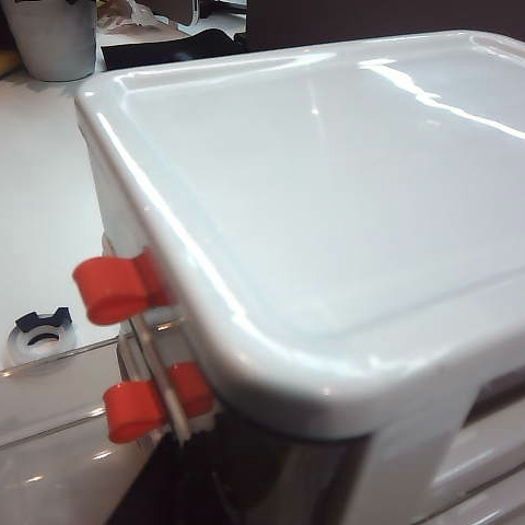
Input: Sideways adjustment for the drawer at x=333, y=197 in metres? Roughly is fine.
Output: right: 0.03 m
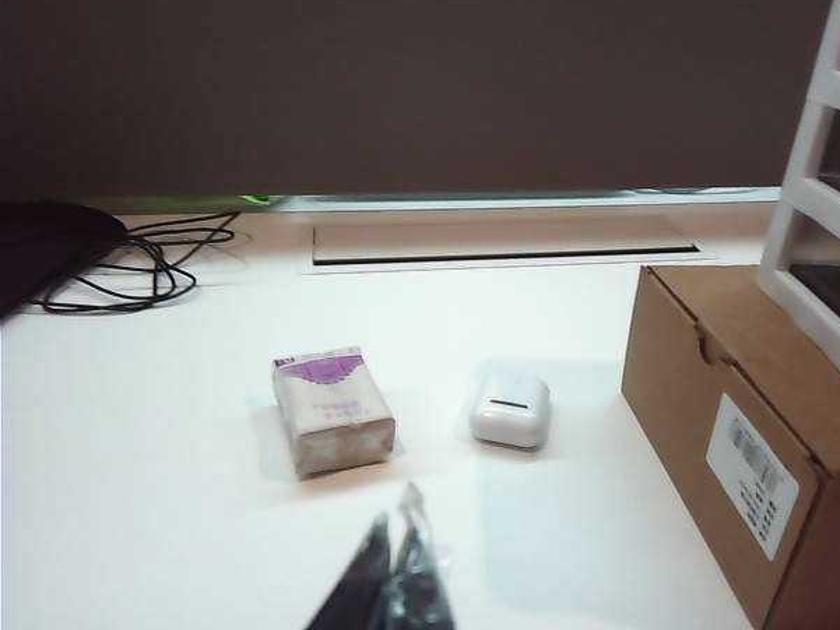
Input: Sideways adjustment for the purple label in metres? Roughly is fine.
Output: left: 0.06 m
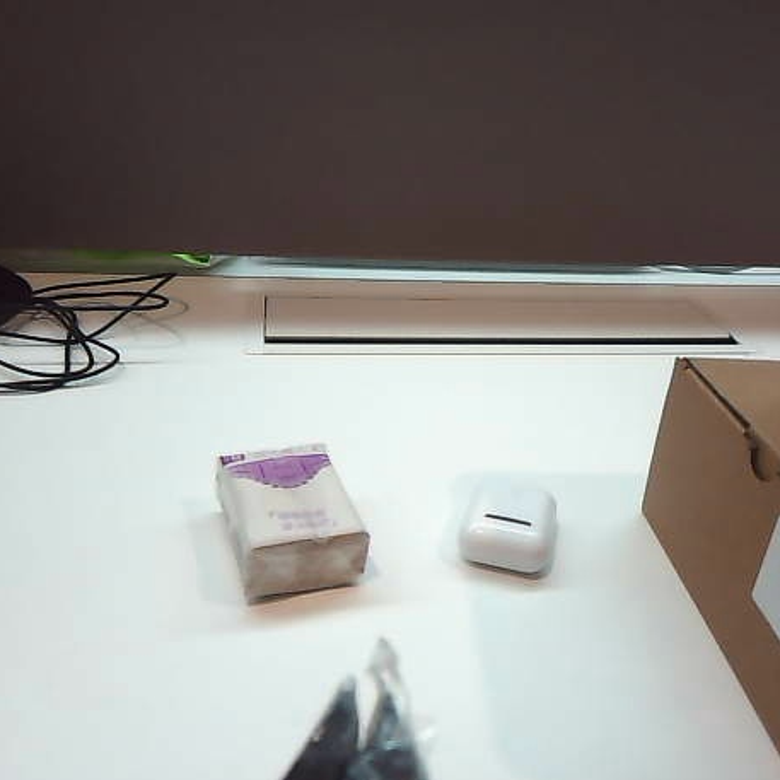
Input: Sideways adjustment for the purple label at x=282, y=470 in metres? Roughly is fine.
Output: left: 0.07 m
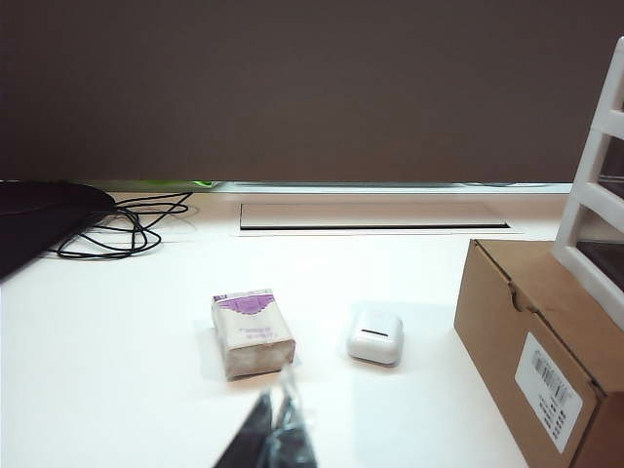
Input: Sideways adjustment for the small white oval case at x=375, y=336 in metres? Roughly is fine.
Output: right: 0.05 m
